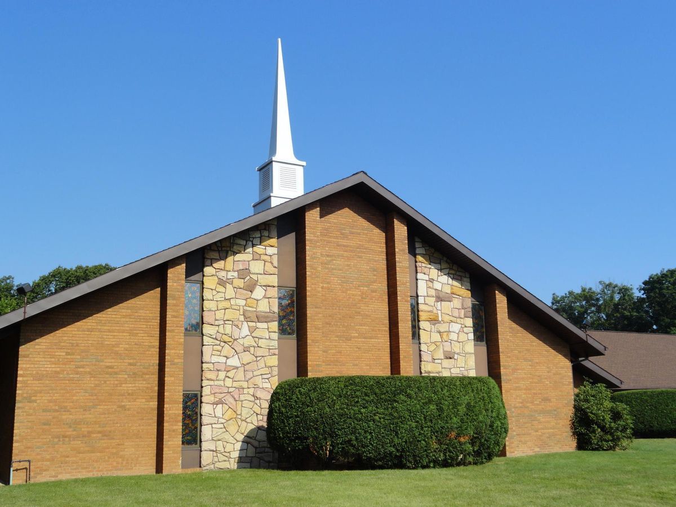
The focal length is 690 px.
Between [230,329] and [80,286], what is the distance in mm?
3923

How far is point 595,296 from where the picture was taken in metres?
68.6

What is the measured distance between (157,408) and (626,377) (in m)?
20.4

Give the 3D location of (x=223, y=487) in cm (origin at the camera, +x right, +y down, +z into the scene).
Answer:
(-225, 461, 1369)

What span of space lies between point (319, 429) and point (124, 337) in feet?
16.6

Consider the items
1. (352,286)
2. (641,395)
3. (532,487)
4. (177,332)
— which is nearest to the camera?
(532,487)

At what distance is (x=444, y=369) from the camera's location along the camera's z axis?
20156mm

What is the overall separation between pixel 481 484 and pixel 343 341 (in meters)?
6.14

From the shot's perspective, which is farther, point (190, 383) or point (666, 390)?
point (666, 390)

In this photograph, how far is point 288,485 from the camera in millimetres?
13664

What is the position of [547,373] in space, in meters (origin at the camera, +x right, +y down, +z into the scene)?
(6.57, 3.75, 21.73)

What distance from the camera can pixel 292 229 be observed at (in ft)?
63.0

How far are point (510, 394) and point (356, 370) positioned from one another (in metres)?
5.07

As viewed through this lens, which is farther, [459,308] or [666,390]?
[666,390]

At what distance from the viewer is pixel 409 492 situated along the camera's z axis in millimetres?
12938

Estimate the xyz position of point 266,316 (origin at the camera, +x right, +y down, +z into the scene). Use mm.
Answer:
(-1865, 1659, 18156)

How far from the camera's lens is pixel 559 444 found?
21172mm

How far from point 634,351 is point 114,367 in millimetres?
23934

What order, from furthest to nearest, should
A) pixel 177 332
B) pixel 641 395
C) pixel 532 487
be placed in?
pixel 641 395 > pixel 177 332 > pixel 532 487

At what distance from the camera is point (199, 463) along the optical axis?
16.5m

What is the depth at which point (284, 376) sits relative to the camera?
59.2 feet

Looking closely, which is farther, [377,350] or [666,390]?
[666,390]

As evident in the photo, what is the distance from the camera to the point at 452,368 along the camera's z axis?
2031 cm
